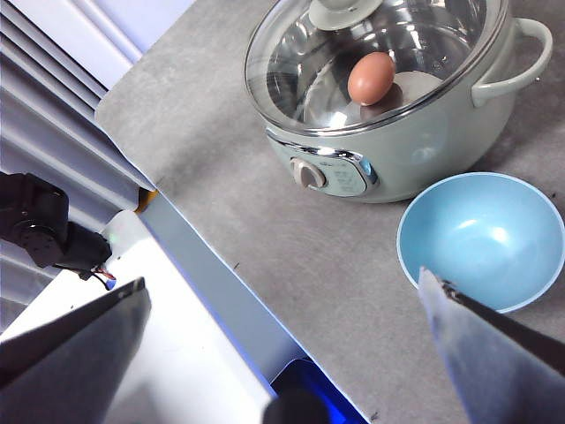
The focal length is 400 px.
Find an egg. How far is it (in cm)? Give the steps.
Location: (371, 79)
Edges: (356, 102), (387, 54)
Apparent size = sqrt((387 - 356)**2 + (102 - 54)**2) = 57 px
Physical size ~ 5.5 cm
Depth = focal length * physical size / apparent size = 400 * 5.5 / 57 = 38.6 cm
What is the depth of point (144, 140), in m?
0.672
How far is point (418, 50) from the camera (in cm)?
43.9
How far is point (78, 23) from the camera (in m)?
1.233
